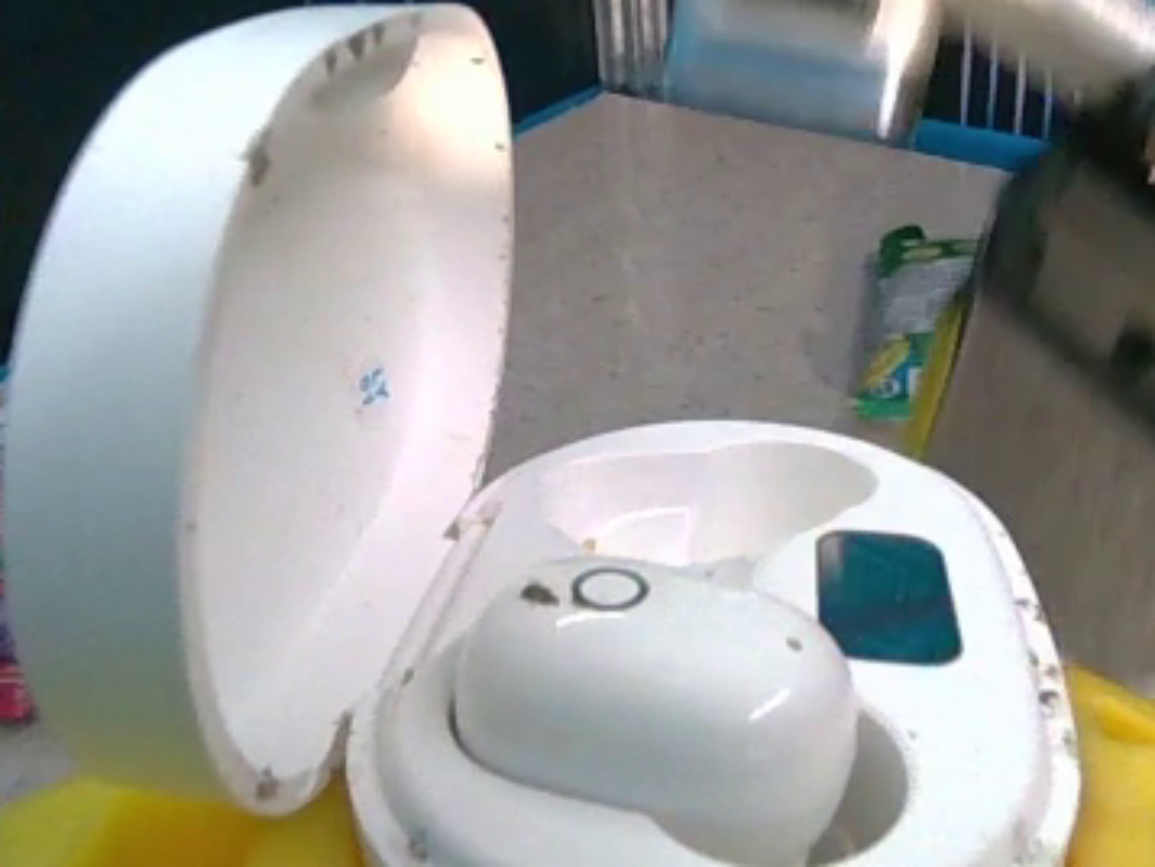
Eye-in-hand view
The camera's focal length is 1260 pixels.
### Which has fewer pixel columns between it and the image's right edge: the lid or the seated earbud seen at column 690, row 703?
The seated earbud

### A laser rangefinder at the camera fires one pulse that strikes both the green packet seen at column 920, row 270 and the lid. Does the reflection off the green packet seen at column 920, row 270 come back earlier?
No

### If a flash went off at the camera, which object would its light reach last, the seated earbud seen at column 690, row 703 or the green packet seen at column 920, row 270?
The green packet

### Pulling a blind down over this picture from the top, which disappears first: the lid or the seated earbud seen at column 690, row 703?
The lid

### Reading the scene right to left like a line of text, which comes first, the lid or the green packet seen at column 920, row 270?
The green packet

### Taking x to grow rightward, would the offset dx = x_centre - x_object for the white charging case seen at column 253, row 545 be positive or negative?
Positive

